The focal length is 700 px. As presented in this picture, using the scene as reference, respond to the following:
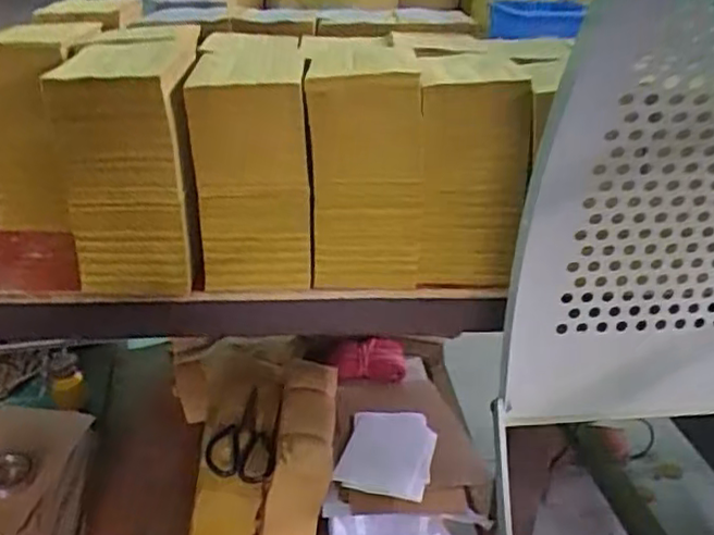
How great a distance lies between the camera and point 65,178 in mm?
705

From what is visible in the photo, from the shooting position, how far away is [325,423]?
1.024 m

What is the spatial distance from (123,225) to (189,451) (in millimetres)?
665

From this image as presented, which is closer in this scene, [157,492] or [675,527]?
[157,492]

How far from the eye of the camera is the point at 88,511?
1.117 m

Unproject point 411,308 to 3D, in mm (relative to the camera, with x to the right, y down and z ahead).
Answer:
(62, 46, 796)

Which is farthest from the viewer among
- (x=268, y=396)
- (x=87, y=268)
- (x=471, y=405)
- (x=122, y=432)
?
(x=471, y=405)

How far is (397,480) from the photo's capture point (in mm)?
961

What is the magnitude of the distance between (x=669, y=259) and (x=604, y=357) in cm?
11.2

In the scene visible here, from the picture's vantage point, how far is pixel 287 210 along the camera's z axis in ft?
2.329

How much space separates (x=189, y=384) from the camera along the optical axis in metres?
1.233

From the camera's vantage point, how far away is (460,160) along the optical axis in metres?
0.767

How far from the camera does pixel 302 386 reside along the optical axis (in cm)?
109.2

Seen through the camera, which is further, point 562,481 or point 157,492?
point 562,481

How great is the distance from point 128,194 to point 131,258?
7.0 cm

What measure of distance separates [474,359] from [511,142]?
1030 millimetres

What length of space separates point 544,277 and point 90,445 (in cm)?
84.2

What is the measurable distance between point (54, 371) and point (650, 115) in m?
1.100

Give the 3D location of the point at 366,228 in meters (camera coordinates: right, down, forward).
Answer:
(0.010, -0.041, 0.743)

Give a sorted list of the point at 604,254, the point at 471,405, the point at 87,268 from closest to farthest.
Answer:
the point at 604,254 → the point at 87,268 → the point at 471,405

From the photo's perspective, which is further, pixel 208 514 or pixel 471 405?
pixel 471 405

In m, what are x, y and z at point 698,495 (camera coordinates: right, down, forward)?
(0.816, 0.545, 1.672)

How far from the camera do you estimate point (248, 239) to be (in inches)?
28.60
